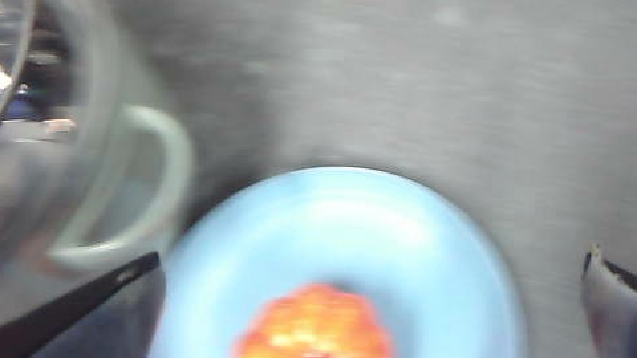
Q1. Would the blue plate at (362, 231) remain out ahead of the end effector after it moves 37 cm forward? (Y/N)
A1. N.

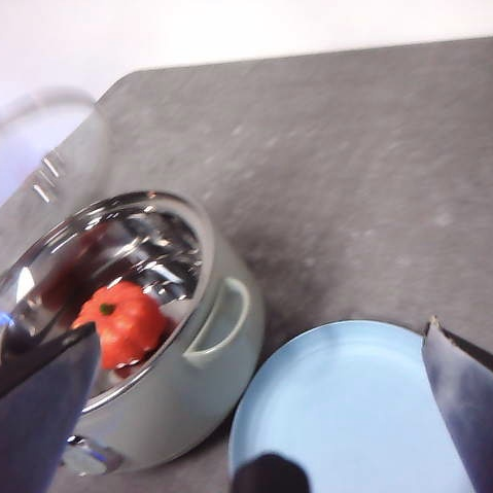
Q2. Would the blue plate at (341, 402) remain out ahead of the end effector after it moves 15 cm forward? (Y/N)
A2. Y.

